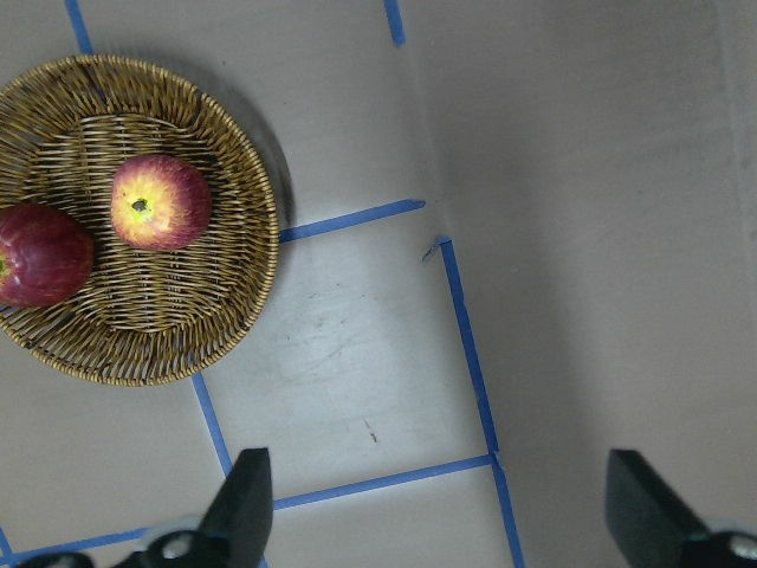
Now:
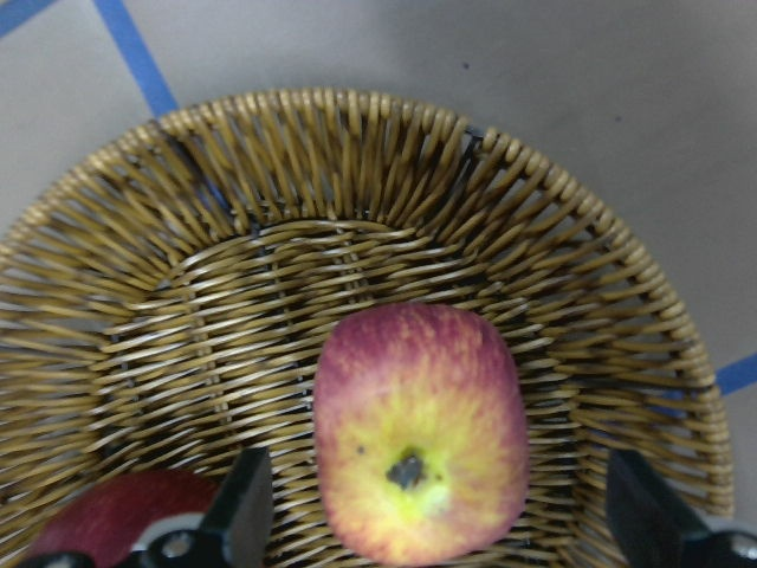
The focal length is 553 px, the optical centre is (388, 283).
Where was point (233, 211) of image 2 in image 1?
[107, 102]
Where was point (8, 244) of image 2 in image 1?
[3, 91]
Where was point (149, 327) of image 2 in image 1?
[60, 147]
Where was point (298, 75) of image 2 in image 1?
[149, 48]
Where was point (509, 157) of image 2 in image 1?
[210, 106]
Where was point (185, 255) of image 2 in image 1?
[82, 117]
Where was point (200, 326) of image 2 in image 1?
[84, 151]
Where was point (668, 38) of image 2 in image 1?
[309, 72]
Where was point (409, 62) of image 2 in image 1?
[199, 54]
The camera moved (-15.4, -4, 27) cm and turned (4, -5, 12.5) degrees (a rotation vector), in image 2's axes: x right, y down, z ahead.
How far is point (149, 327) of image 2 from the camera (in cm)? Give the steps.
Match in image 1: (60, 147)
Lens distortion: small
Corrected for the turn = (60, 147) rotated by (-4, 5, -12.5) degrees = (109, 257)
Parallax in y = 257 - 327 = -70 px
Pixels from centre = 257 - 283 = -26 px
Depth = (focal length * move down - pixels from centre * move ahead) / parallax = (553 * (-4) - (-26) * 27) / (-70) = (-2212 - (-702)) / (-70) = -1510 / (-70) = 21.6 cm
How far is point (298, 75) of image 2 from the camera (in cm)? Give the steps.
Match in image 1: (149, 48)
Lens distortion: small
Corrected for the turn = (149, 48) rotated by (-4, 5, -12.5) degrees = (171, 148)
Parallax in x = 171 - 298 = -127 px
Pixels from centre = 171 - 388 = -217 px
Depth = (focal length * move right - pixels from centre * move ahead) / parallax = (553 * (-15.4) - (-217) * 27) / (-127) = (-8516.2 - (-5859)) / (-127) = -2657.2 / (-127) = 20.9 cm
